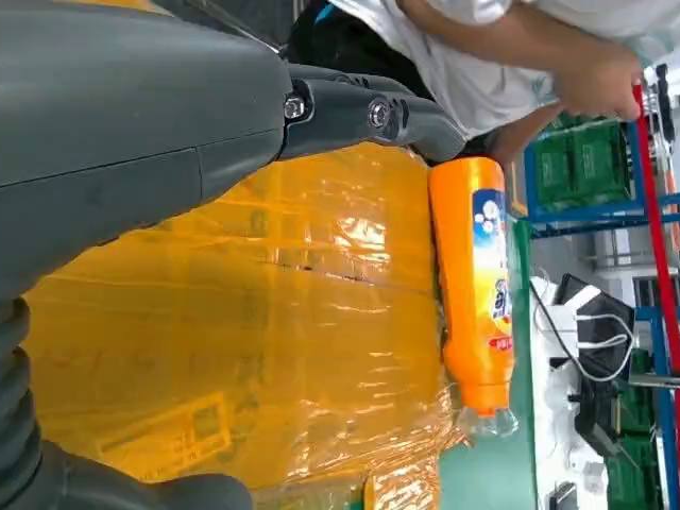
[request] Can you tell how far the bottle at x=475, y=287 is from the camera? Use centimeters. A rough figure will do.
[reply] roughly 48 cm
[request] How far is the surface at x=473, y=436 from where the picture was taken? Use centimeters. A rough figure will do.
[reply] roughly 56 cm
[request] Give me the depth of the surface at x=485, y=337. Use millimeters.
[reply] roughly 480 mm
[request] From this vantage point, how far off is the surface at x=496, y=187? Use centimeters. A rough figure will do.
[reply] roughly 49 cm
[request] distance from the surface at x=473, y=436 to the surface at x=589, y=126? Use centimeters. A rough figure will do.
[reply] roughly 200 cm
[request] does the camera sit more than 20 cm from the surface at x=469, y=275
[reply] yes
